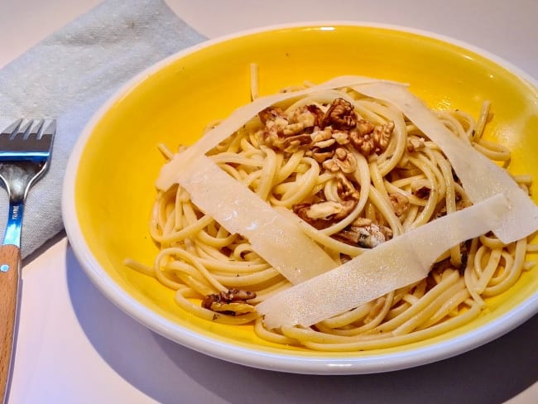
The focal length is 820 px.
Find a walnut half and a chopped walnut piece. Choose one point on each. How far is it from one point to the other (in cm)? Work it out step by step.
Walnut half: pixel (230, 302), depth ≈ 35.7 cm
Chopped walnut piece: pixel (324, 212), depth ≈ 37.8 cm
Gap in the image plane ≈ 5.8 cm
Depth gap = 37.8 - 35.7 = 2.1 cm
Distance = √(gap in the image plane² + depth gap²) = √(5.8² + 2.1²) = 6.2 cm
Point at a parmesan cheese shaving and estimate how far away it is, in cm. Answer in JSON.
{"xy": [380, 268], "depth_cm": 34.9}
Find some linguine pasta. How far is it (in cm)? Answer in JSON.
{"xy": [341, 214], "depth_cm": 37.9}
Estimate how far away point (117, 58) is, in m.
0.512
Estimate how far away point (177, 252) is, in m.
0.387
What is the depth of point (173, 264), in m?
0.381
